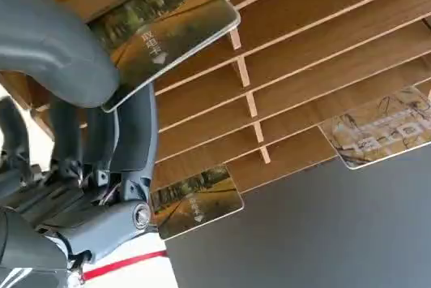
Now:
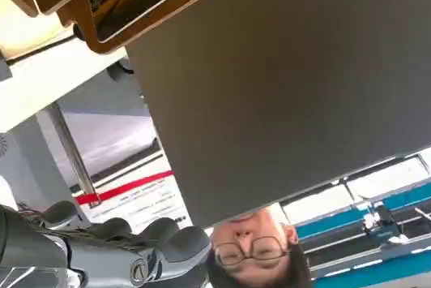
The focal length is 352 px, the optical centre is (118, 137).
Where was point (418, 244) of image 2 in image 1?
out of view
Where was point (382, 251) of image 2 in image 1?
out of view
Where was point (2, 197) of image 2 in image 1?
out of view
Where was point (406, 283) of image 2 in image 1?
out of view
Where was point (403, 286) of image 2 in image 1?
out of view
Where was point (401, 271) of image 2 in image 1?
out of view
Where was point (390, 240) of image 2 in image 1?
out of view
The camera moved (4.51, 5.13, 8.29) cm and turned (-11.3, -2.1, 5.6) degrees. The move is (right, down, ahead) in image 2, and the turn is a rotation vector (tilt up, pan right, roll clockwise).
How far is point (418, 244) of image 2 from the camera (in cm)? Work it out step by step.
Same point in image 1: out of view, so can't triangulate
Estimated depth: about 311.4 cm
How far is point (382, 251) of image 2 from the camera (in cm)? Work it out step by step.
Same point in image 1: out of view, so can't triangulate
Estimated depth: about 323.4 cm
